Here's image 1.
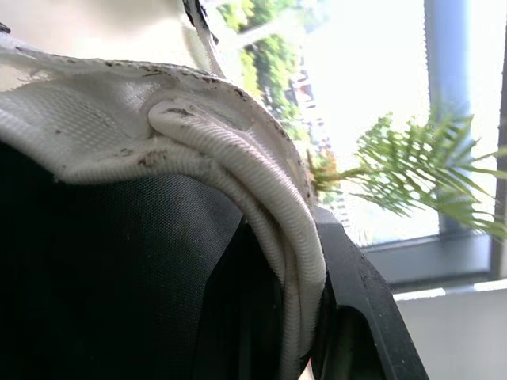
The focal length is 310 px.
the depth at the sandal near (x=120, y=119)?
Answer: Estimated at 2.4 in.
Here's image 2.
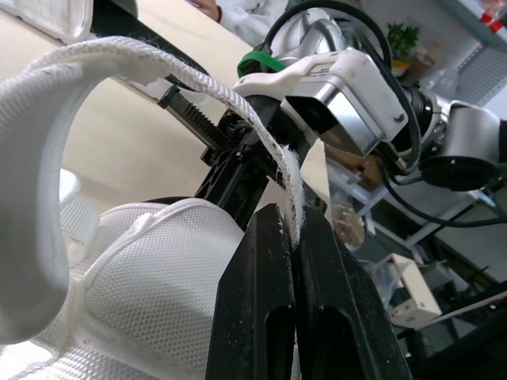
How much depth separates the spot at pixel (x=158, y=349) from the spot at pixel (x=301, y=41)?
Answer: Around 5.0 in deeper.
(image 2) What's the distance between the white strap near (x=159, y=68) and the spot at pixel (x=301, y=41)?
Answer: approx 6.4 in
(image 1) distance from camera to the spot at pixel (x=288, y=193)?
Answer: The camera is 2.2 in from the spot at pixel (x=288, y=193).
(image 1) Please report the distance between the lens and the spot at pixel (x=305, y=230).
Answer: I'd estimate 2.3 in.
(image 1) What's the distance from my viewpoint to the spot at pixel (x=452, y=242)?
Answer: It's roughly 32.7 in from the lens.
